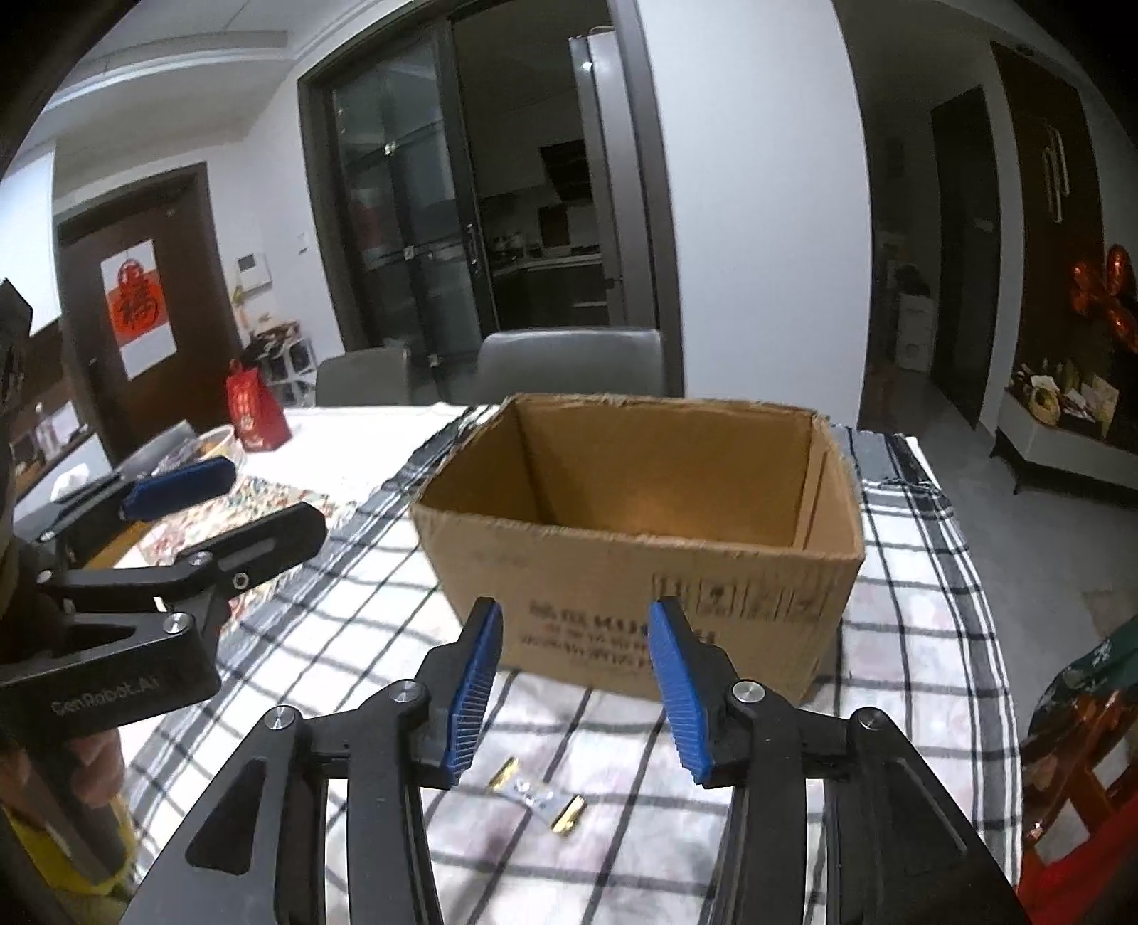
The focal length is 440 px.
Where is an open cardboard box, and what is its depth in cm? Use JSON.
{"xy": [639, 562], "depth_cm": 19.1}
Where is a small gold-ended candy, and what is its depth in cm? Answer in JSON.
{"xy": [535, 793], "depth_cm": 21.6}
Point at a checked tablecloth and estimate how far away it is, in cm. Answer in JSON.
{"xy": [917, 611], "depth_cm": 27.5}
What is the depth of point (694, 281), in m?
1.180
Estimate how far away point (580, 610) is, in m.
0.226
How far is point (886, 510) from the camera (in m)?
0.384
